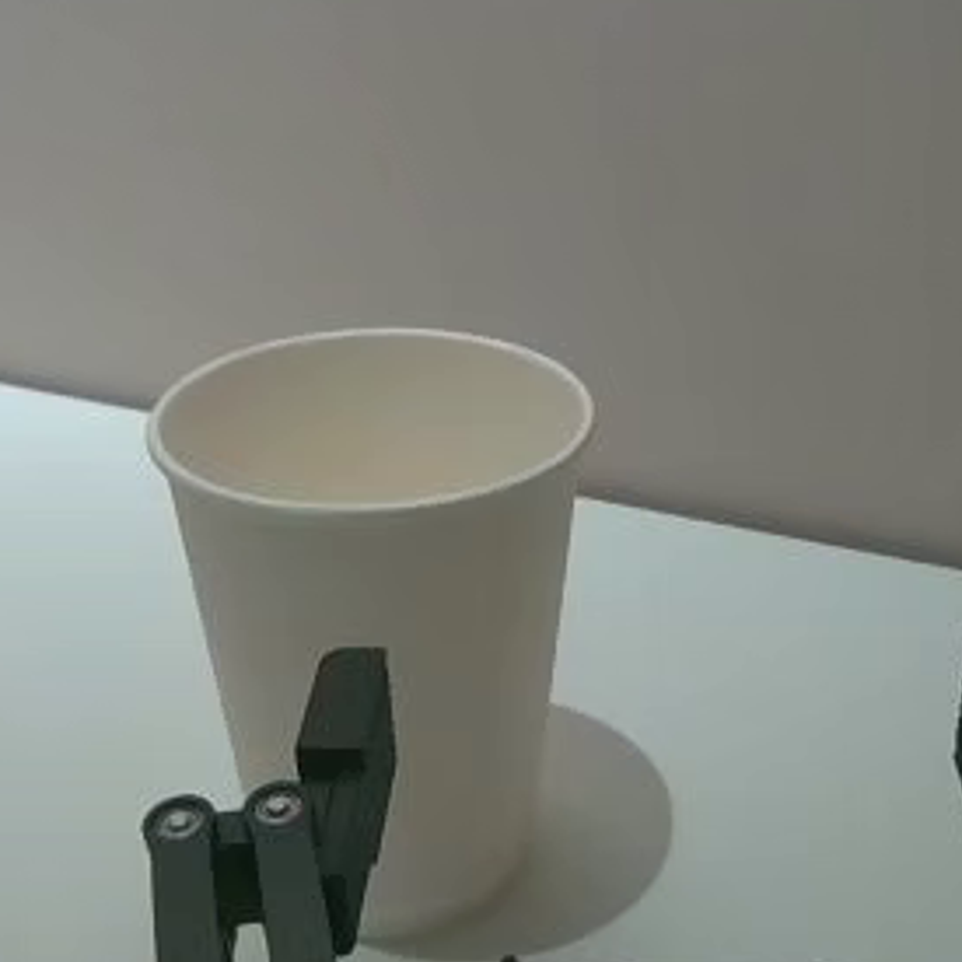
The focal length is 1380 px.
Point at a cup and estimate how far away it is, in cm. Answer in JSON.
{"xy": [386, 543], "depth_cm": 24.3}
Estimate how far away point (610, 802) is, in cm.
33.7
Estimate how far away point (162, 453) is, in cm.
25.6
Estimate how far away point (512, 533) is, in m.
0.255
